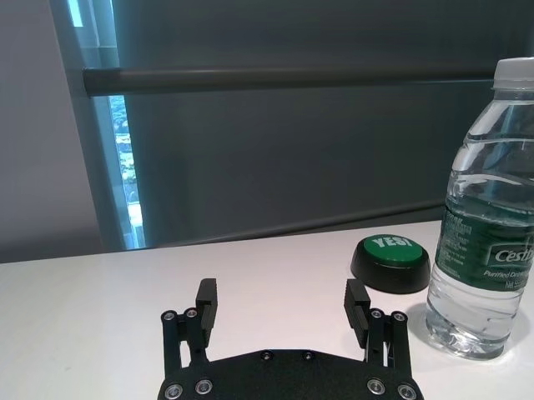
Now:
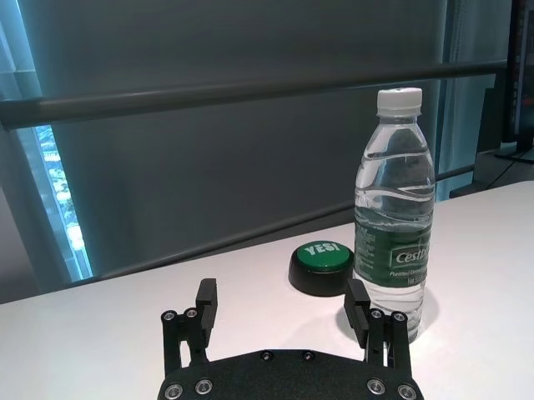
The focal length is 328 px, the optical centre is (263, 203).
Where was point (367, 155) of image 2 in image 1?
[472, 136]
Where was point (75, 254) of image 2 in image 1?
[132, 224]
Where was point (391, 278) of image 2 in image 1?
[485, 278]
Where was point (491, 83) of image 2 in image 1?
out of view
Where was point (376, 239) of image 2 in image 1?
[473, 231]
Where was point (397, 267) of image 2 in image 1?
[495, 266]
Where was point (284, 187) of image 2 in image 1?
[341, 181]
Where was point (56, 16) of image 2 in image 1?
out of view
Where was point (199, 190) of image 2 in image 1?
[256, 175]
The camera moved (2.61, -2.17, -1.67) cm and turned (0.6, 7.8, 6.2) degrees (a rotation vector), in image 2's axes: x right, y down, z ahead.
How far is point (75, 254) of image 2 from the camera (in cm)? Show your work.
In image 1: (132, 224)
Lens distortion: small
Without the rotation = (132, 224) rotated by (-0.6, -7.8, -6.2) degrees = (80, 246)
Parallax in y = 246 - 254 = -8 px, too small to triangulate
Estimated depth ~ 83.7 cm
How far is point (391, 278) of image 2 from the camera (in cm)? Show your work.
In image 1: (485, 278)
Lens distortion: small
Without the rotation = (485, 278) rotated by (-0.6, -7.8, -6.2) degrees = (432, 255)
Parallax in x = 432 - 391 = 41 px
Pixels from centre = 432 - 263 = 169 px
Depth = (focal length * move right - pixels from centre * move ahead) / parallax = (328 * 2.61 - 169 * (-1.67)) / 41 = (856.08 - (-282.23)) / 41 = 1138.31 / 41 = 27.8 cm
